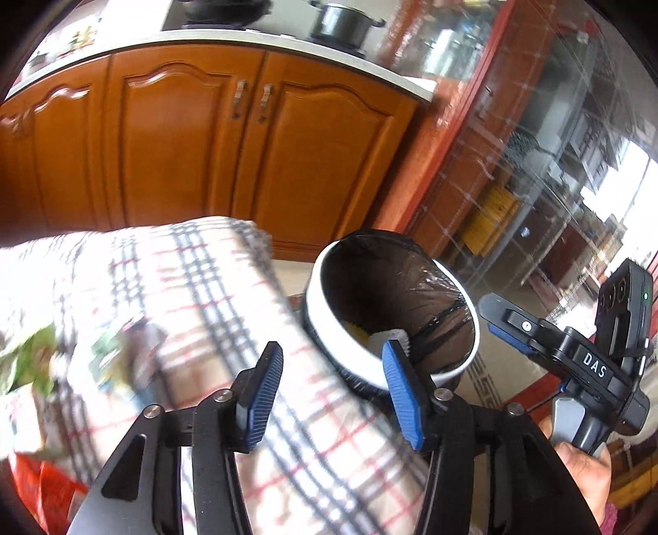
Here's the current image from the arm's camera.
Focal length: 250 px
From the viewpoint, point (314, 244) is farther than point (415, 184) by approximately 277 millimetres.
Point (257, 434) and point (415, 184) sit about 714 millimetres from each other.
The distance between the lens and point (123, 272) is 187 millimetres.
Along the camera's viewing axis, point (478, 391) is 860 millimetres out.
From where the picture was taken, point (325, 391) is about 181 millimetres away.
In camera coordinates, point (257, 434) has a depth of 71 millimetres.
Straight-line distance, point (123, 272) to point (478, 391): 1122 millimetres.
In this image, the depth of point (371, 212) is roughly 864 millimetres.
